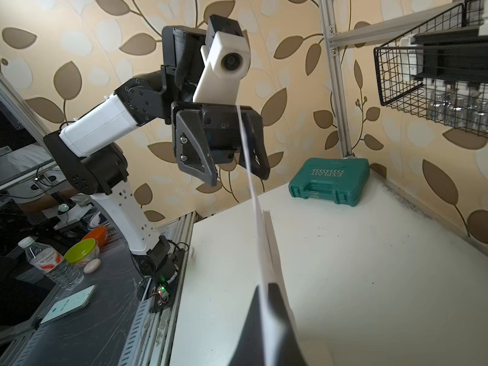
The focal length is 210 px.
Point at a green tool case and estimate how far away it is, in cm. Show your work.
Position in the image: (332, 179)
Edge pixels: (297, 172), (365, 183)
Apparent size = √((365 - 297)² + (183 - 172)²) = 69 px
Actual size ≈ 24.0 cm
Depth = focal length · actual size / apparent size = 210 · 24.0 / 69 = 73.0 cm
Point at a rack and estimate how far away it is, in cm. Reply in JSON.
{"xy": [466, 80], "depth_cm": 20.4}
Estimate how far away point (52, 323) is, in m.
0.69
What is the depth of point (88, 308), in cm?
68.5
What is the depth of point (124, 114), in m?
0.35
